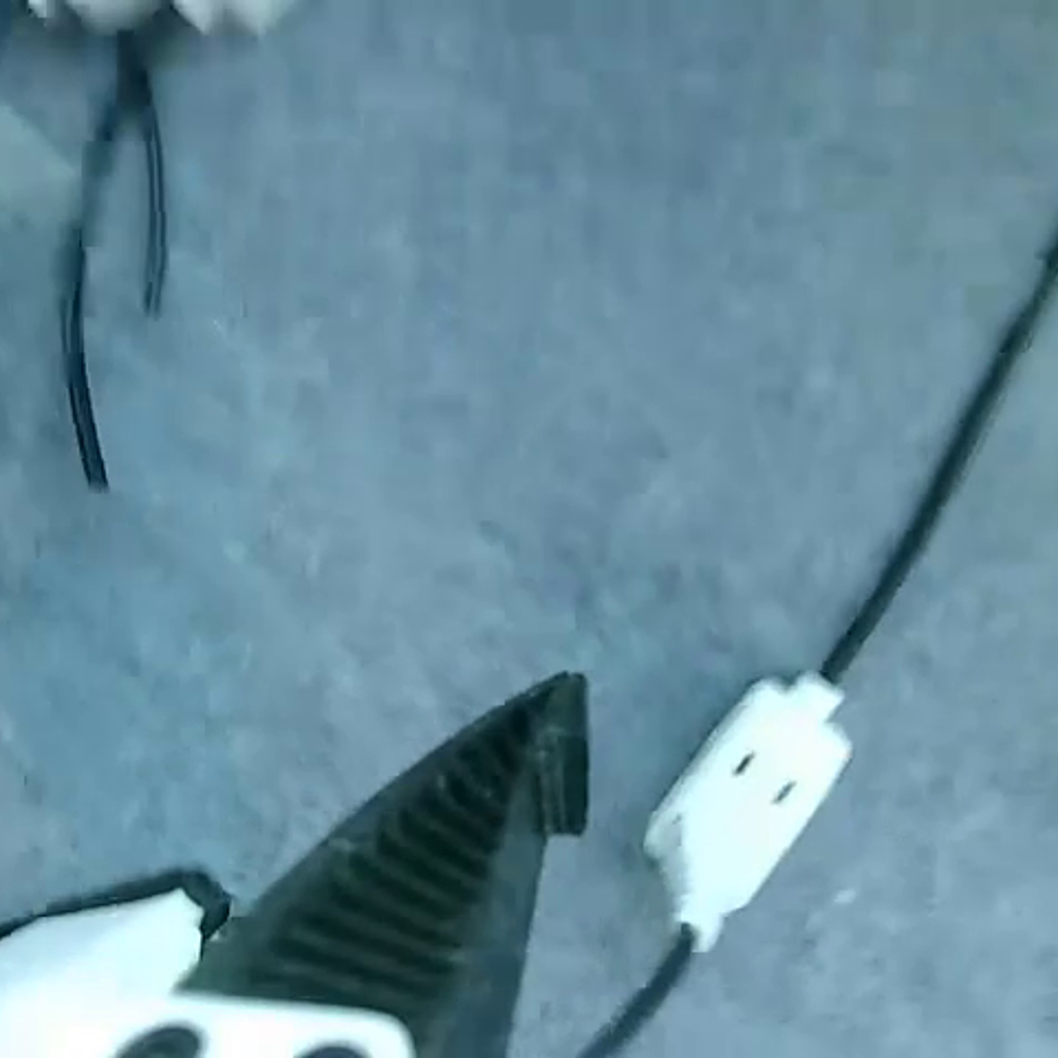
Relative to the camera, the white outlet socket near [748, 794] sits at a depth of 23.5cm.
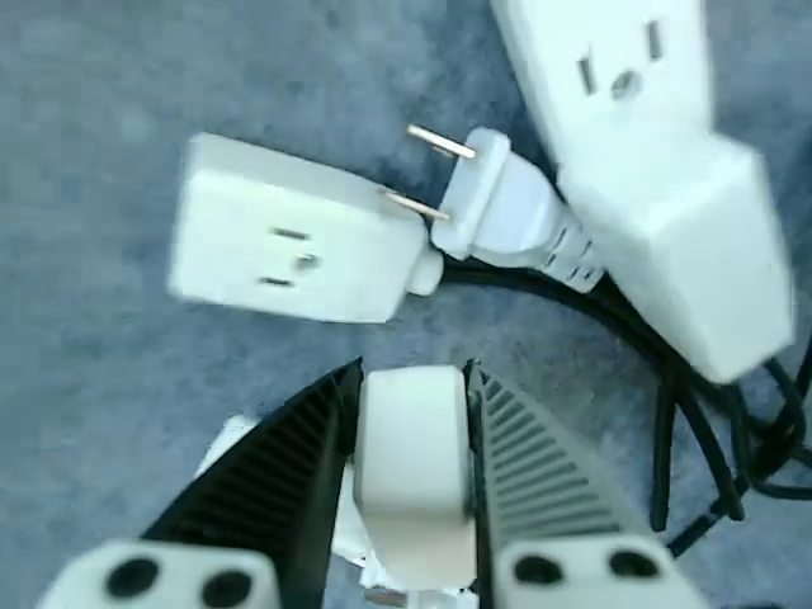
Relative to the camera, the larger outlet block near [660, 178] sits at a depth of 8.7cm.
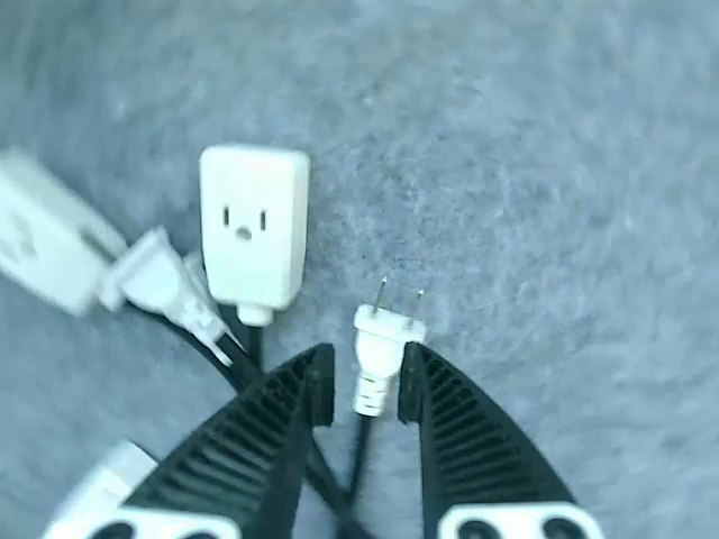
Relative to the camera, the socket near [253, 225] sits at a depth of 15.4cm.
